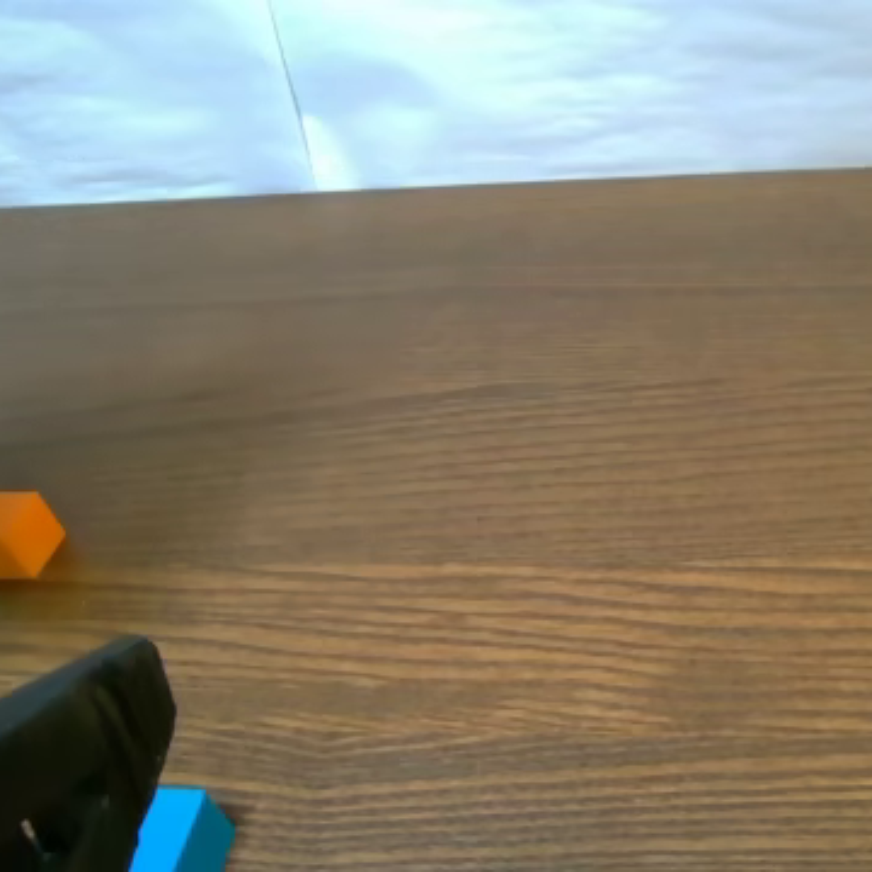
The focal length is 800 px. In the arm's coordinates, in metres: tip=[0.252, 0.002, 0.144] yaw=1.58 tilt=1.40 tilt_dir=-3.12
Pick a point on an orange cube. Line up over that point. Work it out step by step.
Orange cube: pixel (8, 534)
Spot straight below the gripper: below the picture
Offset right in the picture ~ -0.234 m
Offset up in the picture ~ 0.165 m
Picture right, in the arm's axes = (cos(yaw), sin(yaw)) = (cos(1.58), sin(1.58)) = (-0.009, 1.000)
Picture up, in the arm's axes = (-sin(yaw), cos(yaw)) = (-1.000, -0.009)
Move = offset right * picture right + offset up * picture up = -0.234 * (-0.009, 1.000) + 0.165 * (-1.000, -0.009) = (-0.163, -0.235) m
New position = tip + move = (0.252, 0.002) + (-0.163, -0.235) = (0.089, -0.233) m
Distance to move = sqrt((-0.163)**2 + (-0.235)**2) = 0.286 m
Lined up to begin with (within 0.02 m)? 0.286 >= 0.02, so no
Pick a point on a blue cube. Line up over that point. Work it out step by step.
Blue cube: pixel (175, 832)
Spot straight below the gripper: below the picture
Offset right in the picture ~ -0.114 m
Offset up in the picture ~ 0.043 m
Picture right, in the arm's axes = (cos(yaw), sin(yaw)) = (cos(1.58), sin(1.58)) = (-0.009, 1.000)
Picture up, in the arm's axes = (-sin(yaw), cos(yaw)) = (-1.000, -0.009)
Move = offset right * picture right + offset up * picture up = -0.114 * (-0.009, 1.000) + 0.043 * (-1.000, -0.009) = (-0.042, -0.114) m
New position = tip + move = (0.252, 0.002) + (-0.042, -0.114) = (0.210, -0.112) m
Distance to move = sqrt((-0.042)**2 + (-0.114)**2) = 0.121 m
Lined up to begin with (within 0.02 m)? 0.121 >= 0.02, so no
